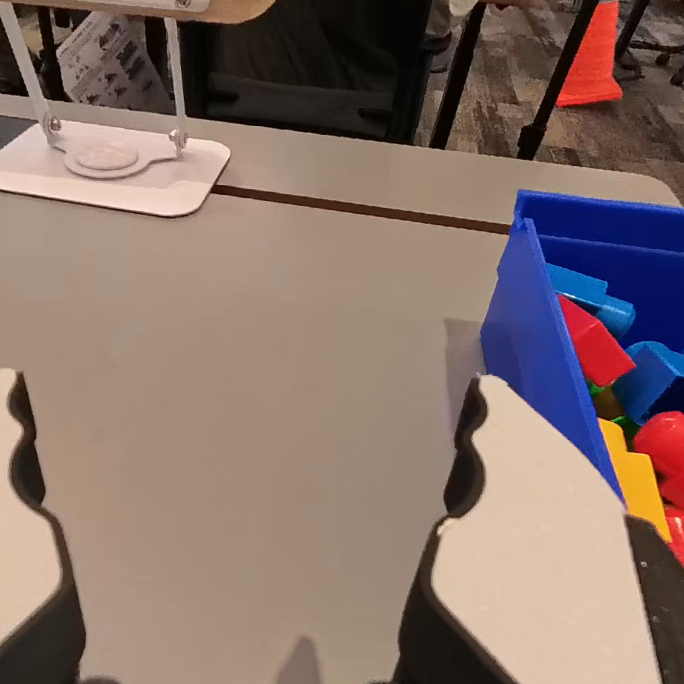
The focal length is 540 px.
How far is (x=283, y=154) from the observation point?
616 mm

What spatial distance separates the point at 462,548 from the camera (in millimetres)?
79

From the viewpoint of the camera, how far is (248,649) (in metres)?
0.221

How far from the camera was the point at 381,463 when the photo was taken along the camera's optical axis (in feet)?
1.032

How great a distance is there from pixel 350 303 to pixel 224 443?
0.550ft

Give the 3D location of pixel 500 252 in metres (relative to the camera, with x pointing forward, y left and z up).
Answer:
(0.520, -0.130, 0.072)

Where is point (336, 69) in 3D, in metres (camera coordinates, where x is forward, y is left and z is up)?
(1.253, 0.032, 0.568)

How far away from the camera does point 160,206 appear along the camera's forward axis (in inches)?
19.33

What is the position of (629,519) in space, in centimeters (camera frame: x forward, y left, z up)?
(9.0, -4.2, -2.8)

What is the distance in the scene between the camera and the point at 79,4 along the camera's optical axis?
1.401 ft

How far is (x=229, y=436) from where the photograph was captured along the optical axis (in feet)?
1.013

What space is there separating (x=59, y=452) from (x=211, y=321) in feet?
0.479

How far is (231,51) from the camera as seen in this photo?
47.55 inches

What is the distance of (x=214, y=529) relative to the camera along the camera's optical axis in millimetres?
262
